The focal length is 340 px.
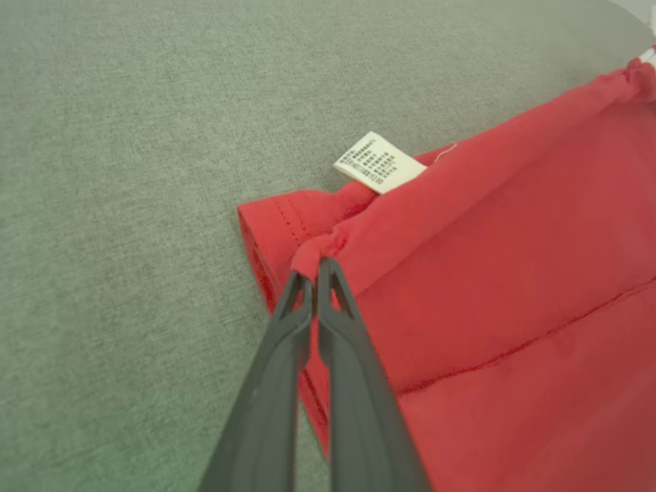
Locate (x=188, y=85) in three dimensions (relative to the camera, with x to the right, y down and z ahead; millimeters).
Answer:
(-71, -83, 168)

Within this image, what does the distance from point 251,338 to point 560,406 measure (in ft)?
0.443

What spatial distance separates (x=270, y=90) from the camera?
184 mm

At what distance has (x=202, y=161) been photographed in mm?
148

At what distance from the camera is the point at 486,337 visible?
0.150 metres

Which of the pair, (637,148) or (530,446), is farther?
(637,148)

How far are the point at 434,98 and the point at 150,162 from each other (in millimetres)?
182

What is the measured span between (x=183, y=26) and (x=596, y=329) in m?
0.281

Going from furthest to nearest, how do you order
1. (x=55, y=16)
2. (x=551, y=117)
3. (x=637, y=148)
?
1. (x=637, y=148)
2. (x=551, y=117)
3. (x=55, y=16)

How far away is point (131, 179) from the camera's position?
5.30 inches

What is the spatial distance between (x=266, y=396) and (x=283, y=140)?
0.440 ft

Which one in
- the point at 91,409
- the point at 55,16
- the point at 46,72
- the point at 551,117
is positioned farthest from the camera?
the point at 551,117

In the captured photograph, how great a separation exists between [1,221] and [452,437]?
0.185 metres

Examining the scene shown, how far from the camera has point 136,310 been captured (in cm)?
11.3

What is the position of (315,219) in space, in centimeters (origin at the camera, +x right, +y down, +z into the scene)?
(-0.5, -1.1, 14.1)

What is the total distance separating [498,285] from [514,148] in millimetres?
79

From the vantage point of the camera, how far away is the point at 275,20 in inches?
8.84

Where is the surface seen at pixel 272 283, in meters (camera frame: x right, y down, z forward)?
(-0.021, 0.015, 0.125)

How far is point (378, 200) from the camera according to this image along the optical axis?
145mm

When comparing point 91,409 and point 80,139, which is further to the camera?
point 80,139

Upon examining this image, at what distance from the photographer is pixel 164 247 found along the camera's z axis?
0.126 meters

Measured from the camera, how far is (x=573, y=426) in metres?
0.138
